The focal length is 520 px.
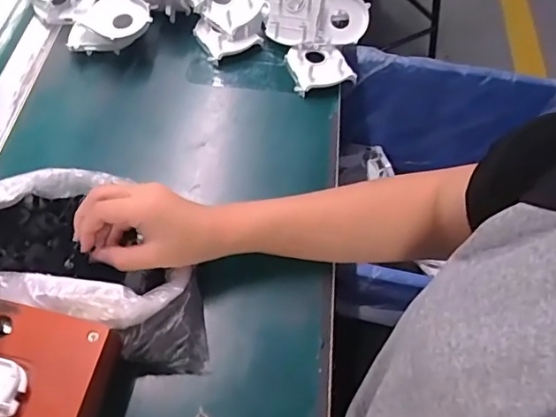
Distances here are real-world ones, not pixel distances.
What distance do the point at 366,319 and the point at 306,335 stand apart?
8.94 inches

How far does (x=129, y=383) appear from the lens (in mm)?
417

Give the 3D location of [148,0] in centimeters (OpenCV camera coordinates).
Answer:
(-15.1, -24.1, 58.1)

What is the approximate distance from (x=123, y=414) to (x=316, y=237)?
0.210 meters

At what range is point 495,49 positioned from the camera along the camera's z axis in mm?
1626

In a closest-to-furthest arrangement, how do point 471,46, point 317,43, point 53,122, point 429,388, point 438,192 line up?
point 429,388 < point 438,192 < point 53,122 < point 317,43 < point 471,46

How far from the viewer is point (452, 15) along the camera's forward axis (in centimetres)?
143.7

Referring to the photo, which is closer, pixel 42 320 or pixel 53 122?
pixel 42 320

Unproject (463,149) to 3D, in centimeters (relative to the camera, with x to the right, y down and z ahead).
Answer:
(33.4, -10.7, 95.8)

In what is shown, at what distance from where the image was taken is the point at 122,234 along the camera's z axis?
437 mm

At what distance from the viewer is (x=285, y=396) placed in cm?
42.6

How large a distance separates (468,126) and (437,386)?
0.690 metres

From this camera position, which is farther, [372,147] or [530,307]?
[372,147]

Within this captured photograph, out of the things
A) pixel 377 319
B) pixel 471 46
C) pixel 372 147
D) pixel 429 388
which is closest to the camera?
pixel 429 388

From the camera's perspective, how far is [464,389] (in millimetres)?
299

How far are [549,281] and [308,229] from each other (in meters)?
0.201

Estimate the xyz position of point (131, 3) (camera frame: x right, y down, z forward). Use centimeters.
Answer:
(-16.9, -23.7, 57.7)

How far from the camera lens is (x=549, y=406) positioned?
26.6 cm

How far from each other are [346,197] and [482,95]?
498 mm

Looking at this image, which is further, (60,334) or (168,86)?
(168,86)

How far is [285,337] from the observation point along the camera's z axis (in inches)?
17.90

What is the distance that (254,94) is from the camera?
578 millimetres

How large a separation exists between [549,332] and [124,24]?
511 millimetres
